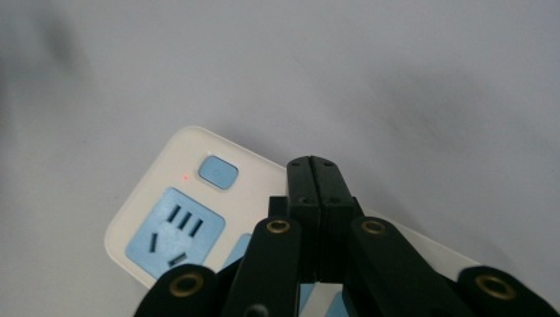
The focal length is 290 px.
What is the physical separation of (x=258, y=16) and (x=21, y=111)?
185mm

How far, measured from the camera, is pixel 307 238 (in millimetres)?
76

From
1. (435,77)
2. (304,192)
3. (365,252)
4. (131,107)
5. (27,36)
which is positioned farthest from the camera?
(27,36)

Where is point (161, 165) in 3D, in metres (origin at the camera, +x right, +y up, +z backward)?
(-0.054, -0.003, -0.133)

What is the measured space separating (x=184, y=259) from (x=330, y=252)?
0.064 metres

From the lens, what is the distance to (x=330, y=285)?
0.085m

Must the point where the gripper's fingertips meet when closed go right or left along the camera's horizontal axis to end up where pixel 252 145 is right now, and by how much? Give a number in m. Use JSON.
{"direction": "left", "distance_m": 0.023}

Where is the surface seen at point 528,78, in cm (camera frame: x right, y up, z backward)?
(12.5, 4.0, -14.2)

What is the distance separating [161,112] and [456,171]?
0.553ft

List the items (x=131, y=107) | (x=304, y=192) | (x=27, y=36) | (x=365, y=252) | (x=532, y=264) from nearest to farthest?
(x=365, y=252) → (x=304, y=192) → (x=532, y=264) → (x=131, y=107) → (x=27, y=36)

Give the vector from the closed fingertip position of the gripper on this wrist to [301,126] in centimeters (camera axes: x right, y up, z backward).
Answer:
(0.4, 2.7, -4.6)

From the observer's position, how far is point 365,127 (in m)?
0.151

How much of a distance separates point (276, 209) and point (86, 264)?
0.423ft

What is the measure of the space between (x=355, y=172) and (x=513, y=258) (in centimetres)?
7.2

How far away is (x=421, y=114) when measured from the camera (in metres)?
0.147

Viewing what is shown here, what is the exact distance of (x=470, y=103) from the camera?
0.472 ft

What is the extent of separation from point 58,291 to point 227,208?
113 mm

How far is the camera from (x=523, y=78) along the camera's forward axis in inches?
5.62

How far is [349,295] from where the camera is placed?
0.070 metres

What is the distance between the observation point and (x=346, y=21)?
179 millimetres

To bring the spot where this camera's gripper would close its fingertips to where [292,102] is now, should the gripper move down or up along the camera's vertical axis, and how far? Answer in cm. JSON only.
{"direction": "up", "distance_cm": 4.1}

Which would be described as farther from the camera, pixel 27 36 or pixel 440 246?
pixel 27 36

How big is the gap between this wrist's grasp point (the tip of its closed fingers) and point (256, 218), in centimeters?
2.4

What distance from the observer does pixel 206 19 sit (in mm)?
206

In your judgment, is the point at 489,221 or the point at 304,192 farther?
the point at 489,221

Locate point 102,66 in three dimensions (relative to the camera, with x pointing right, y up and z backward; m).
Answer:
(-0.129, 0.068, -0.208)
